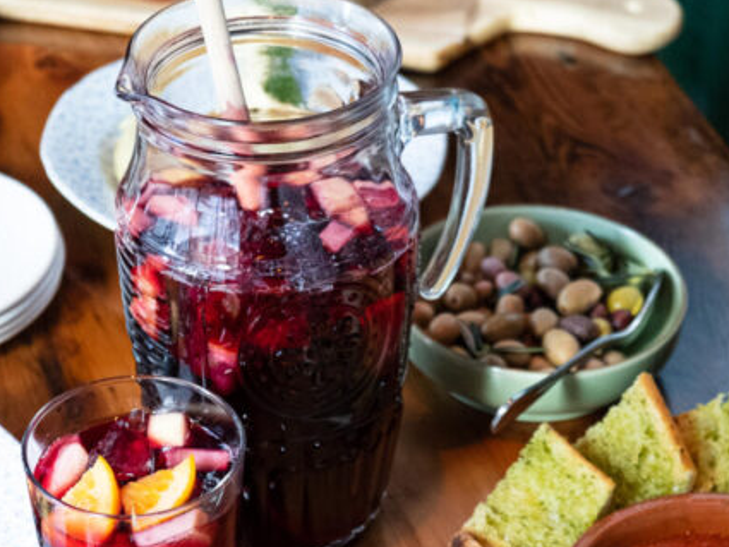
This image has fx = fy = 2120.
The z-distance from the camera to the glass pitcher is 31.2 in.
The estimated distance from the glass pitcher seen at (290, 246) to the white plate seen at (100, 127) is 14.1 in.
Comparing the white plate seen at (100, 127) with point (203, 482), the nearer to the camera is point (203, 482).
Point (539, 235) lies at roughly 40.2 in from the camera.
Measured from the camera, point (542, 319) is 38.2 in away.
